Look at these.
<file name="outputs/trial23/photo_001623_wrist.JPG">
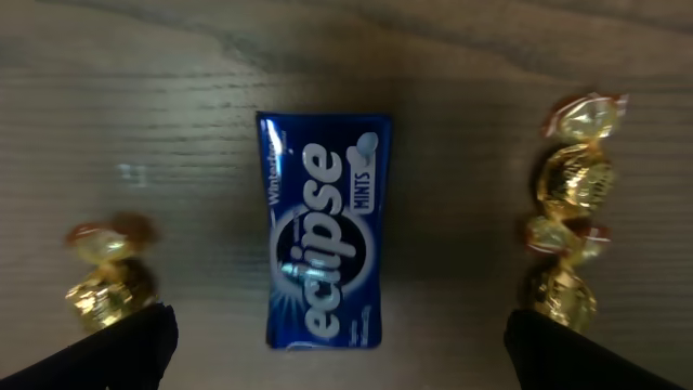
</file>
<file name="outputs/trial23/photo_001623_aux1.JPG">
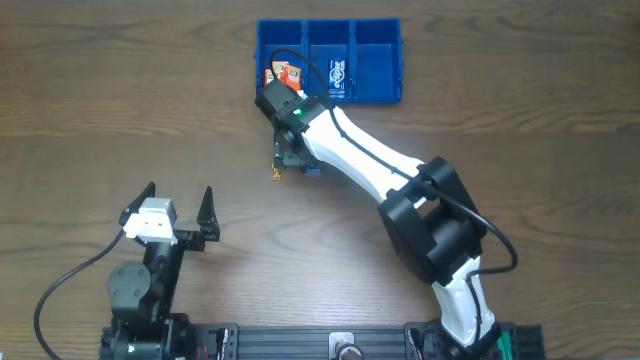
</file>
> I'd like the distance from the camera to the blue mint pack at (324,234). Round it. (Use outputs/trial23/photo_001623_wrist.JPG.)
0.10 m.
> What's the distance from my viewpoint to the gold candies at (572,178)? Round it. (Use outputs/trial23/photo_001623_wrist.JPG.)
0.12 m.
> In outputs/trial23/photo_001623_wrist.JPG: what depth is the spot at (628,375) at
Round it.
0.06 m.
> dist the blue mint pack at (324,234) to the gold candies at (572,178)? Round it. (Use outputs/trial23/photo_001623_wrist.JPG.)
0.08 m.
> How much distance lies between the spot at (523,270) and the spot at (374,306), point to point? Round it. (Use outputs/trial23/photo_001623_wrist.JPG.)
0.07 m.
